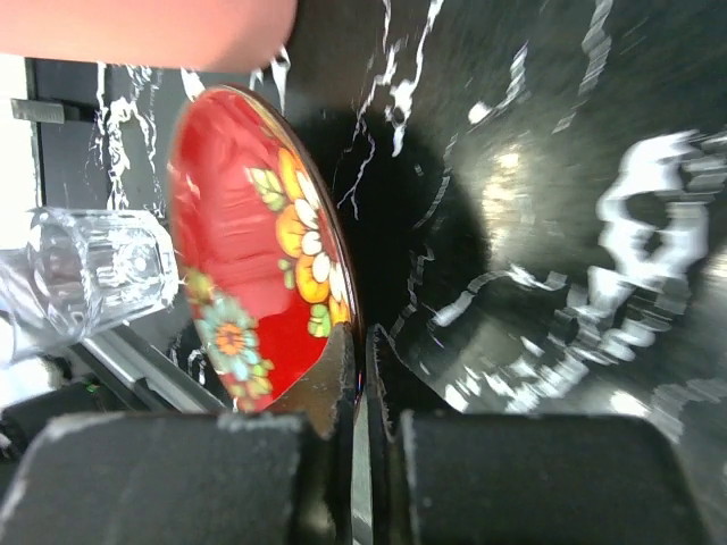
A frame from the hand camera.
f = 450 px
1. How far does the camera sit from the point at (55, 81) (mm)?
297 mm
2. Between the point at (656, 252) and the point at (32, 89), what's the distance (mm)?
365 mm
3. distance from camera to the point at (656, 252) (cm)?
13.1 cm
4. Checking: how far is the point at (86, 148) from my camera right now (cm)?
31.3 cm
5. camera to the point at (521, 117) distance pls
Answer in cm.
14.5 cm
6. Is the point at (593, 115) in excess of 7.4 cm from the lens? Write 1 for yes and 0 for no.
1
